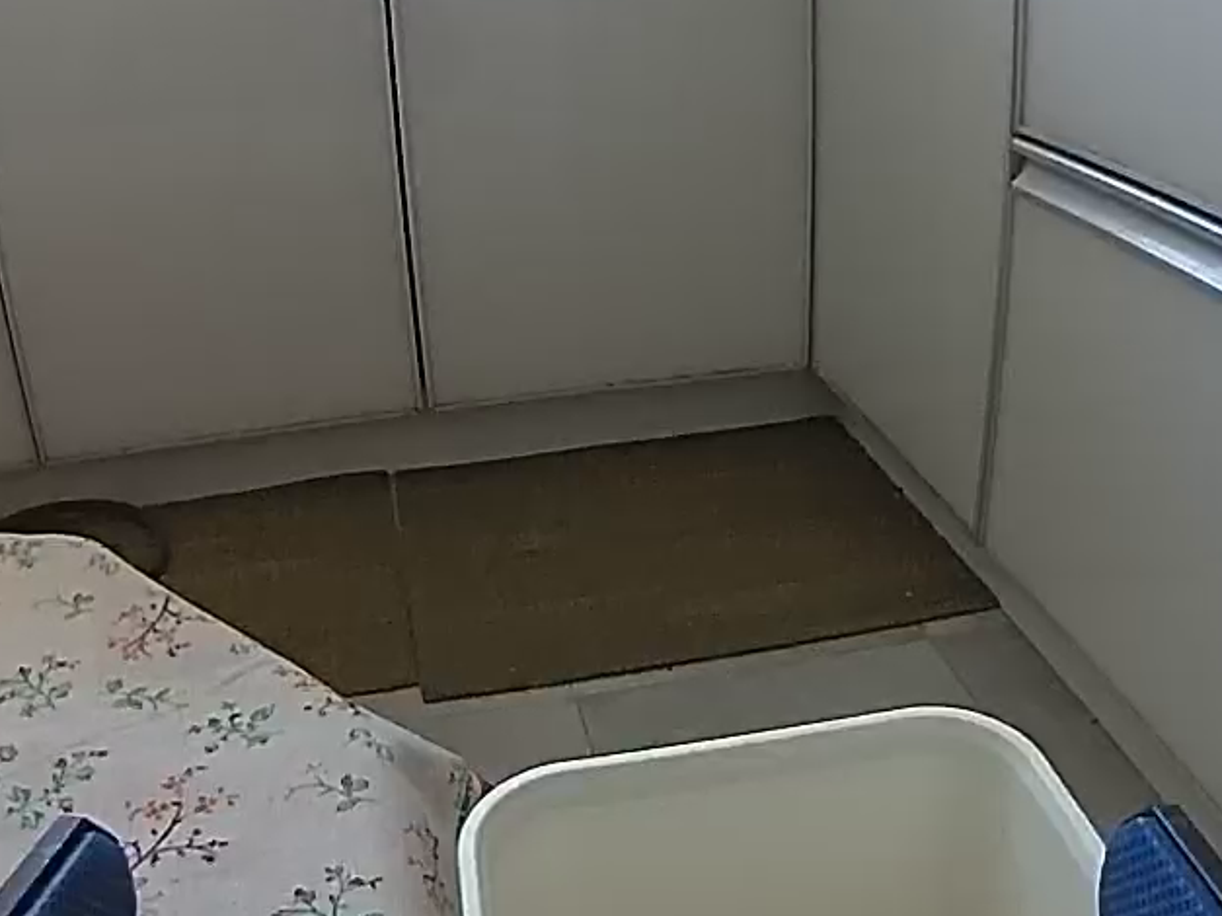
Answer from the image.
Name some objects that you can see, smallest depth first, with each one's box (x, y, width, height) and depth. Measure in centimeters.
- brown floor mat: [396, 421, 596, 279], 106.7 cm
- brown floor mat: [150, 474, 267, 222], 108.1 cm

